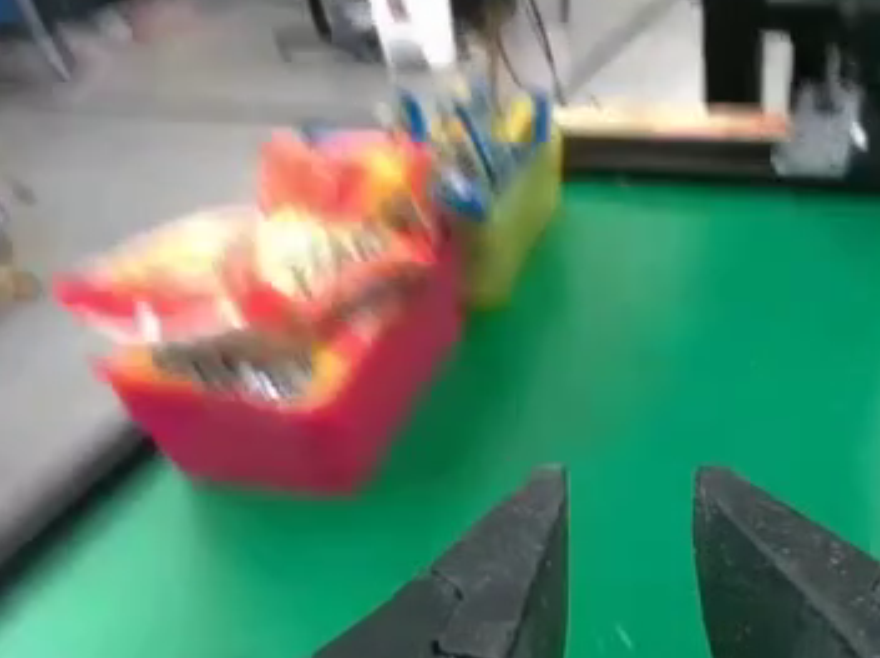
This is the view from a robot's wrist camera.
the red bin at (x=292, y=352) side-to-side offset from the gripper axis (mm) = left: 135
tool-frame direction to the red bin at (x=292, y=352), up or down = down
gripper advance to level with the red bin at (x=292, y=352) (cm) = 26
